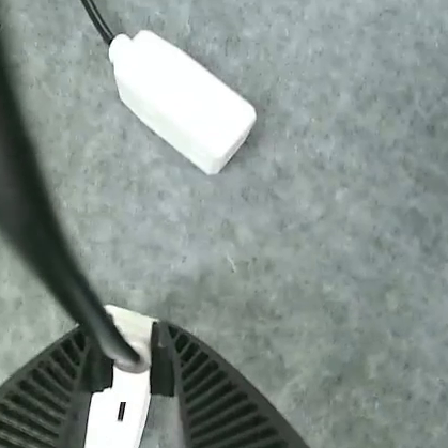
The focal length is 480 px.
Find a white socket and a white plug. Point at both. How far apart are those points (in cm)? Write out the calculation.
White socket: at (184, 98), depth: about 15.9 cm
White plug: at (118, 417), depth: about 16.3 cm
Offset across the image: about 10.9 cm
Depth offset = 16.3 - 15.9 = 0.4 cm
Straight-line distance = sqrt(offset across the image^2 + depth offset^2) = sqrt(10.9^2 + 0.4^2) = 10.9 cm
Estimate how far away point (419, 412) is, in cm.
18.3
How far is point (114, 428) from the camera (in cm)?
16.4
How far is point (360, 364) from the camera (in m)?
0.184
